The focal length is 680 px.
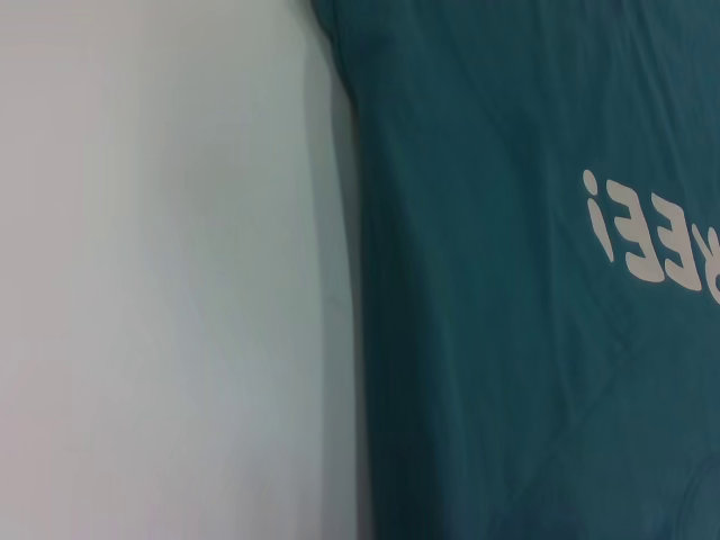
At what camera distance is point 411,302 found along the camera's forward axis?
22.1cm

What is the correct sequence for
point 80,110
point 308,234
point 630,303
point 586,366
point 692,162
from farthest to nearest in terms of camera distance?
point 692,162 > point 630,303 > point 586,366 > point 308,234 > point 80,110

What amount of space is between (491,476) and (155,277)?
12.6 cm

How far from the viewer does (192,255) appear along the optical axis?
192 millimetres

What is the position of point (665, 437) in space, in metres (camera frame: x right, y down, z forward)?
(0.137, 0.071, 0.303)

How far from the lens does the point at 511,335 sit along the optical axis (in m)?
0.261

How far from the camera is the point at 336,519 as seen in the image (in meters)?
0.191

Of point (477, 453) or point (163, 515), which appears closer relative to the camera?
point (163, 515)

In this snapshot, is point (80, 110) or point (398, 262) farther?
point (398, 262)

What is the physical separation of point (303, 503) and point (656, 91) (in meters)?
0.358

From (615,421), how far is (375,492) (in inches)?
5.08

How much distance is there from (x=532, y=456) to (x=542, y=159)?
14.2 cm

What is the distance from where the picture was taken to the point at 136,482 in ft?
0.532

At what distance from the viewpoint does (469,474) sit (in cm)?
21.5

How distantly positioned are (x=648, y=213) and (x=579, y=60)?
92mm

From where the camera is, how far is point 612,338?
1.000 ft

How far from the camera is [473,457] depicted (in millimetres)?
223

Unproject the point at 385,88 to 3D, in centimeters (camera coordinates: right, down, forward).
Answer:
(1.2, -6.8, 25.1)

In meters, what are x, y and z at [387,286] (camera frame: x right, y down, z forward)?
(0.011, 0.004, 0.225)

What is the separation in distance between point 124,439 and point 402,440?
3.21 inches

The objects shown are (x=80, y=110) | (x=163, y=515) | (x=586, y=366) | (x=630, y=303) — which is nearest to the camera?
(x=163, y=515)

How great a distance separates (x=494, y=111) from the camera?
12.08 inches
